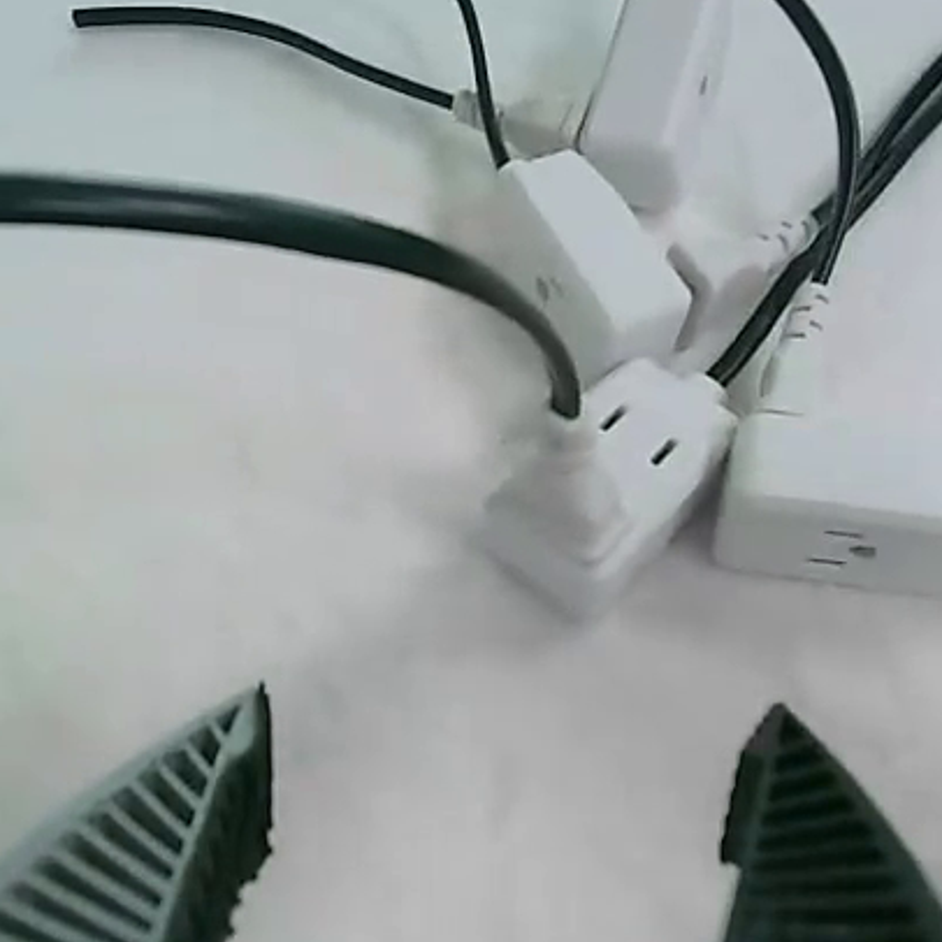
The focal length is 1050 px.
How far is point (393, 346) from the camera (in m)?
0.24
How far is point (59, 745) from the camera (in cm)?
21.0
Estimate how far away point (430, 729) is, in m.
0.20
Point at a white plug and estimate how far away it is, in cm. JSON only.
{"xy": [609, 490], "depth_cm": 18.2}
